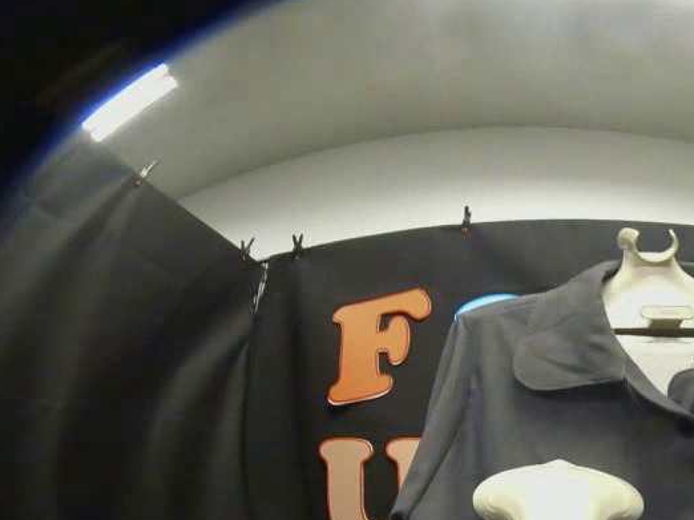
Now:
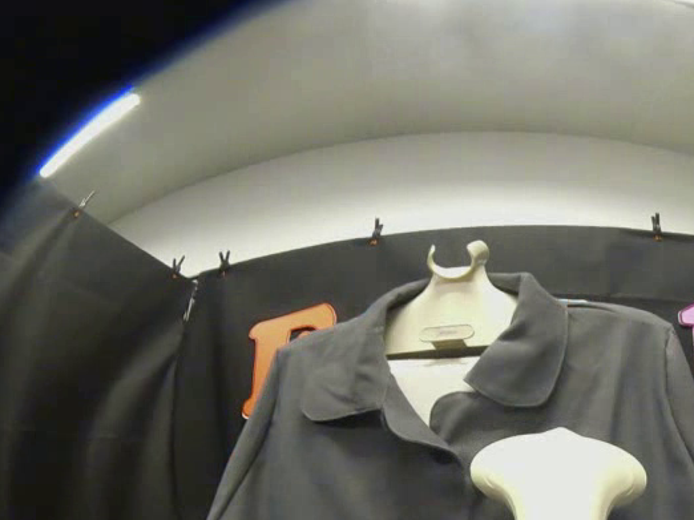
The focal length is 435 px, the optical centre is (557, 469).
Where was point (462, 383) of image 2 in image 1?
[692, 361]
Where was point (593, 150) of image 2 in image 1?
[665, 149]
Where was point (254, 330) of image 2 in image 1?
[338, 314]
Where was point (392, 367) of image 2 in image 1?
[619, 341]
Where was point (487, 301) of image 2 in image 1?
[689, 286]
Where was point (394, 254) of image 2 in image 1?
[488, 243]
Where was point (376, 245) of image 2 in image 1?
[468, 233]
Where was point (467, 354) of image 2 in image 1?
[684, 335]
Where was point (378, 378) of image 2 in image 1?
[612, 349]
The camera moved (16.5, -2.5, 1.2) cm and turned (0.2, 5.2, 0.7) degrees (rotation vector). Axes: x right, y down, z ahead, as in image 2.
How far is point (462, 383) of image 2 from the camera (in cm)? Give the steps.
Same point in image 1: (692, 361)
Lens distortion: too large to triangulate
Depth by eye ≈ 35.8 cm
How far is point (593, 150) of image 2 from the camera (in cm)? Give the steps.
Same point in image 1: (665, 149)
Lens distortion: too large to triangulate
Depth by eye ≈ 133.4 cm
